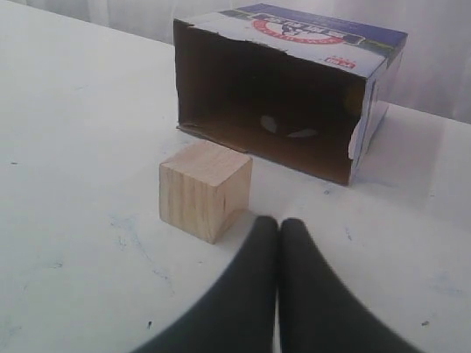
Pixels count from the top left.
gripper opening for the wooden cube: 3.6 inches.
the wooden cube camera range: 14.1 inches.
